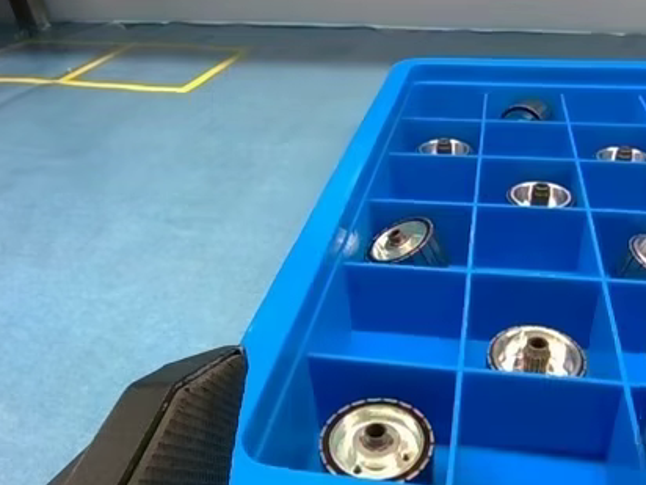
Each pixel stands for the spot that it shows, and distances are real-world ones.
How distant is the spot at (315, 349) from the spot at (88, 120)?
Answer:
18.4 inches.
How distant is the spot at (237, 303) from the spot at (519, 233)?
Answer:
5.9 inches.
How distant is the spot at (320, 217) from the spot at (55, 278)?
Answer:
7.8 inches.
